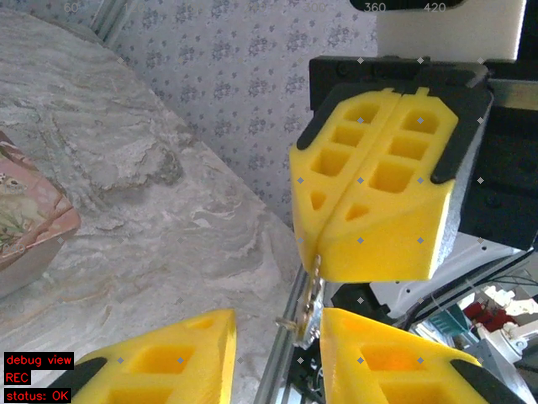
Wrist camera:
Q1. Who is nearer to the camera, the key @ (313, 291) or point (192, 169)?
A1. key @ (313, 291)

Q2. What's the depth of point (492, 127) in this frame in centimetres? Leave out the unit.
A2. 12.4

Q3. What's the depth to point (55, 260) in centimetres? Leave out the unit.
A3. 33.8

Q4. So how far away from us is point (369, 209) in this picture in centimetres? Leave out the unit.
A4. 8.7

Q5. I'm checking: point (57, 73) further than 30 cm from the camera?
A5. Yes.

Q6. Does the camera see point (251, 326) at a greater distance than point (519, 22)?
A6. Yes.

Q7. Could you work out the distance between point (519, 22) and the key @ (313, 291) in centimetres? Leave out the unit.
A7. 11.5

